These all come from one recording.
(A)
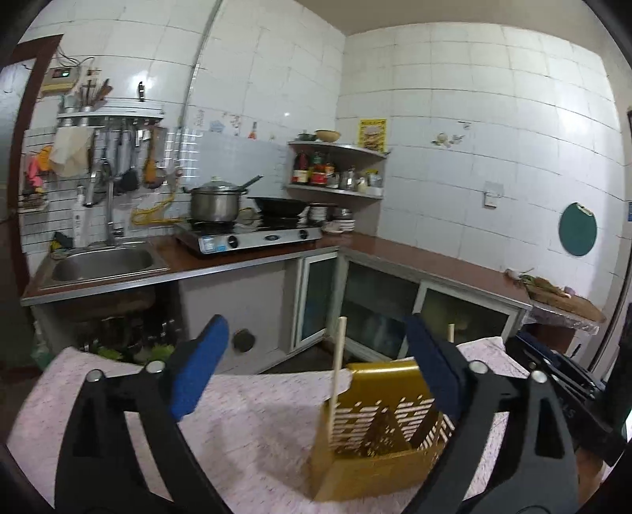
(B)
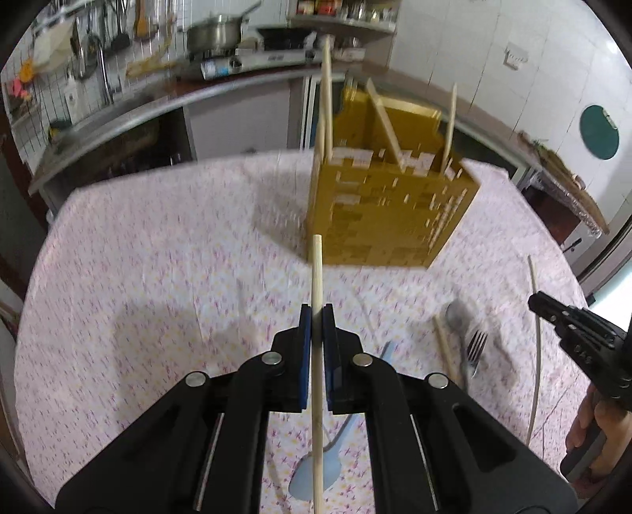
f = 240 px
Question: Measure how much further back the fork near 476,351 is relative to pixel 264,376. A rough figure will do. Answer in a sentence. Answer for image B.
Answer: The range offset of the fork near 476,351 beyond pixel 264,376 is 6 inches.

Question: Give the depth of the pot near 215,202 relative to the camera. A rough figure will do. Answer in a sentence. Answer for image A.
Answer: The range from the camera to the pot near 215,202 is 38 inches.

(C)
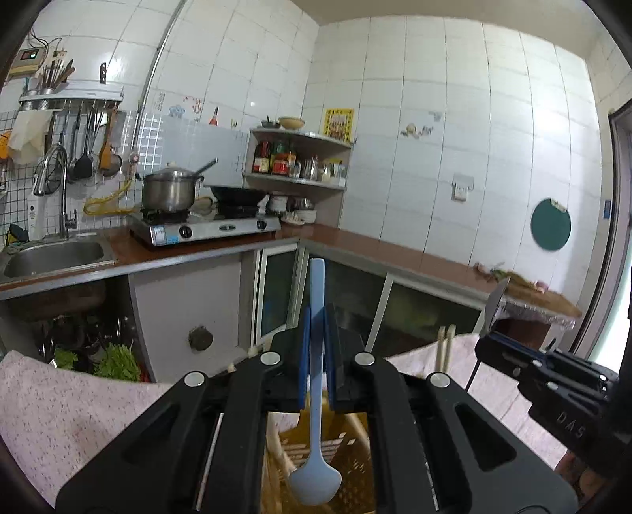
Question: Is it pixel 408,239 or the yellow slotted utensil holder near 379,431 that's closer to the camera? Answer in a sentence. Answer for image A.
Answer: In the comparison between pixel 408,239 and the yellow slotted utensil holder near 379,431, the closer to the camera is the yellow slotted utensil holder near 379,431.

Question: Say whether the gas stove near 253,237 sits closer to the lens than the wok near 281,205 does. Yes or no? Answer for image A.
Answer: yes

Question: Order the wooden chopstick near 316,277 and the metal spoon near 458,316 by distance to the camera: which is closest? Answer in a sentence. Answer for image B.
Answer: Of the wooden chopstick near 316,277 and the metal spoon near 458,316, the one in front from the camera's view is the wooden chopstick.

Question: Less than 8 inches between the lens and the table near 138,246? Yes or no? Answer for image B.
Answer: no

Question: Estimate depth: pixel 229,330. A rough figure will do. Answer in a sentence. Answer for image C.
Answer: In camera coordinates, pixel 229,330 has a depth of 45 inches.

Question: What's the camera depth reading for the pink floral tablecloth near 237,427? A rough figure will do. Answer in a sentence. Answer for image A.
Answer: The camera's distance to the pink floral tablecloth near 237,427 comes out to 10 inches.

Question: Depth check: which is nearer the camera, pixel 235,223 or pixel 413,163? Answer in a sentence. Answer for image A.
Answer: Of pixel 235,223 and pixel 413,163, the lower depth value goes to pixel 235,223.

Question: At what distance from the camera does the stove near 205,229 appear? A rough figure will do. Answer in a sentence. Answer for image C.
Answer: Relative to the camera, the stove near 205,229 sits at a depth of 35 inches.

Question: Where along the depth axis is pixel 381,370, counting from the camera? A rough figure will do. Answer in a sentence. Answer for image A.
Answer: Seen from the camera, pixel 381,370 lies at a depth of 8 inches.

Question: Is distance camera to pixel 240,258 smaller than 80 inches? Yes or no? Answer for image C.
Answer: yes

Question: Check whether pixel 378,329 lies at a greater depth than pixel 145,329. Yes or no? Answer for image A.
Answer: yes

